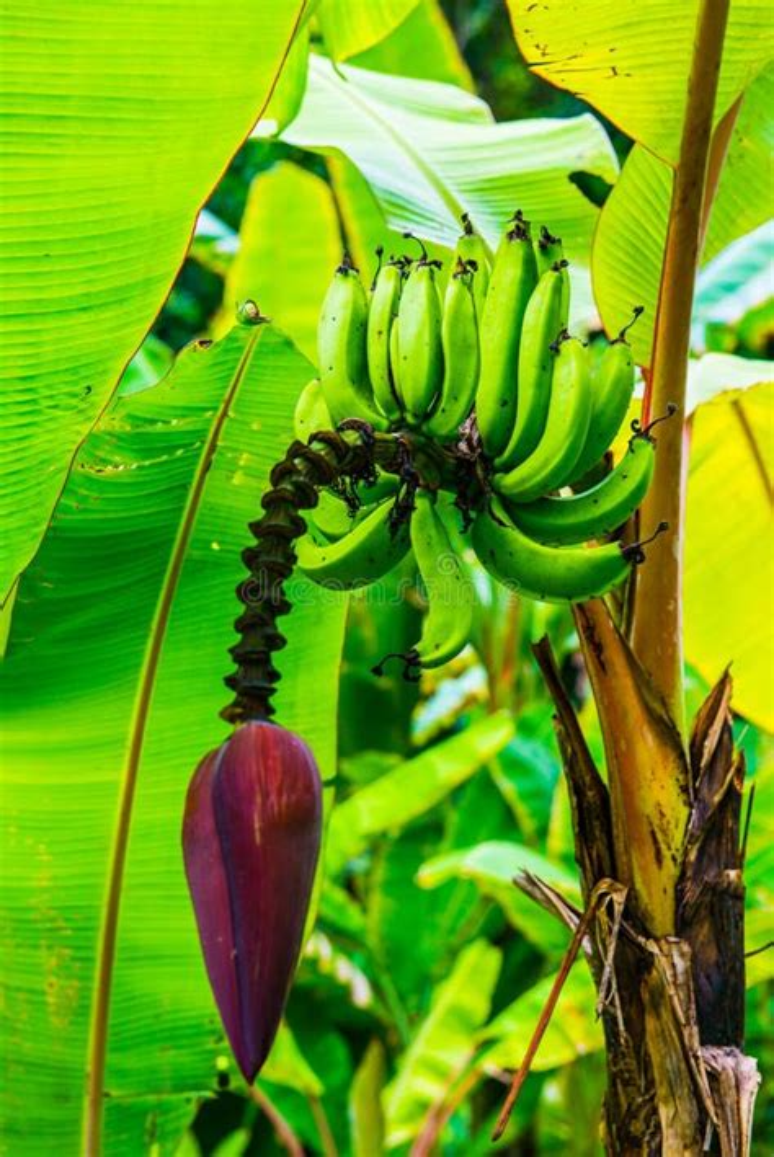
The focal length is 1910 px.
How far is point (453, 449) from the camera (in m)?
1.398
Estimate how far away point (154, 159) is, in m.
1.373
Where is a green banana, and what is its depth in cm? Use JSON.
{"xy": [505, 333], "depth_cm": 143.5}
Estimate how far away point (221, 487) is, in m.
1.700
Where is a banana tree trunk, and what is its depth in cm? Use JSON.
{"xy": [707, 898], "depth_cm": 148.8}
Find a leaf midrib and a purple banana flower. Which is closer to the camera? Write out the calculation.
Leaf midrib: at (134, 764), depth ≈ 166.8 cm
Purple banana flower: at (252, 875), depth ≈ 118.0 cm
Depths: 118.0 < 166.8
Closer to the camera: purple banana flower
